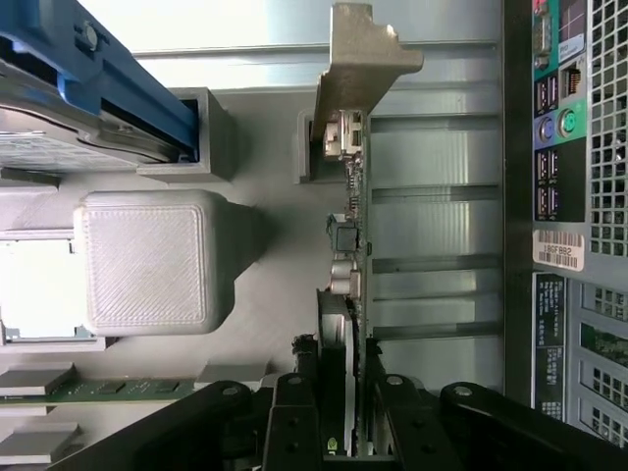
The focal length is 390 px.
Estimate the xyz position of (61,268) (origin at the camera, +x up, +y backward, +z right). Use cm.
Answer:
(-1.4, -19.6, -12.9)

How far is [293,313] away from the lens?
0.710 feet

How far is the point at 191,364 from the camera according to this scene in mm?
216

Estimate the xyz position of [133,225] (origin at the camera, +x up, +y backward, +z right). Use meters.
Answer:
(0.003, -0.072, -0.033)

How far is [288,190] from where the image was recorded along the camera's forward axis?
21.2 centimetres

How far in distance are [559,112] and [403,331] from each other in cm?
13.6

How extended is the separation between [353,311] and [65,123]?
0.103 meters

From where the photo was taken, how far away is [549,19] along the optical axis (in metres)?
0.182

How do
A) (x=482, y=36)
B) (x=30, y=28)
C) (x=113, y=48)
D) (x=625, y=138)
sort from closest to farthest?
(x=30, y=28)
(x=113, y=48)
(x=625, y=138)
(x=482, y=36)

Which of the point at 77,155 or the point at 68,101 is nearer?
the point at 68,101

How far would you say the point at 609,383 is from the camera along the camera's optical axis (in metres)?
0.182

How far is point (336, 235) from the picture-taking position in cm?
14.1

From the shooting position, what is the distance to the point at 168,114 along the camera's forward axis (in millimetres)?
140

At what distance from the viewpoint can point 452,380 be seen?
22.5cm

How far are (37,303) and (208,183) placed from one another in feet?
0.351

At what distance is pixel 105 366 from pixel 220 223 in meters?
0.185

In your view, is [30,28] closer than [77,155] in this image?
Yes
